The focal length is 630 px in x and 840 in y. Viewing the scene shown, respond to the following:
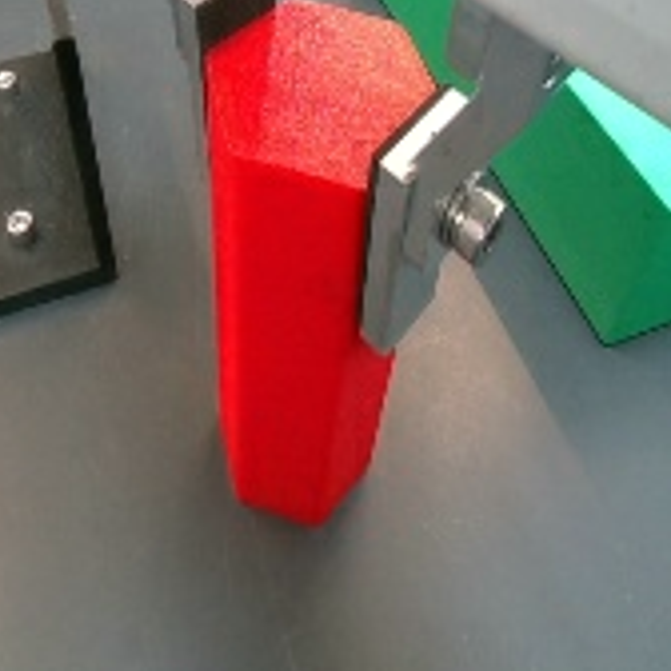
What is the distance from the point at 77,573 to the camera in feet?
0.57

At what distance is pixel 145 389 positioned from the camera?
0.682ft

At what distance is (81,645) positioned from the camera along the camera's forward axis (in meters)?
0.16

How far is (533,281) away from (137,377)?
0.500 ft

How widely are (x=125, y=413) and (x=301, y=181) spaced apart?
0.11m

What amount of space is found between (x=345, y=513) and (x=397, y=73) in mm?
100

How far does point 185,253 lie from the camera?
0.24 metres

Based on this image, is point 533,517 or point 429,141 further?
point 533,517

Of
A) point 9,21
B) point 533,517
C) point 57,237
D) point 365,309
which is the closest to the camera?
point 365,309

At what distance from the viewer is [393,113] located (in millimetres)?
134

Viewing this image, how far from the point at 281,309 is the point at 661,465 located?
14.2cm

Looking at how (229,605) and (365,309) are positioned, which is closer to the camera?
(365,309)

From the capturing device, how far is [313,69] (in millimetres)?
139

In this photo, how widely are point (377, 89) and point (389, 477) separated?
0.10 meters

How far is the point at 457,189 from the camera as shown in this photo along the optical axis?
0.12 meters

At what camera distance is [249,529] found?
18.7 centimetres

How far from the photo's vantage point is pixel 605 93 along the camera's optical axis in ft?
0.75

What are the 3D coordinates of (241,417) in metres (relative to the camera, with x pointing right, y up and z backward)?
(-0.026, -0.017, -0.170)

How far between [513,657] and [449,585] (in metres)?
0.02

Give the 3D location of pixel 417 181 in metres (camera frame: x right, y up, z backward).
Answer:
(0.015, 0.021, -0.117)

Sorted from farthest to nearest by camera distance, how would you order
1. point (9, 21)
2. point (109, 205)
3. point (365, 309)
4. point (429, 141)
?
point (9, 21) > point (109, 205) > point (365, 309) > point (429, 141)

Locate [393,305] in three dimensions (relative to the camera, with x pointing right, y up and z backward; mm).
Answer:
(12, 5, -135)

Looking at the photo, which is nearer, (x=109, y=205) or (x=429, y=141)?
(x=429, y=141)
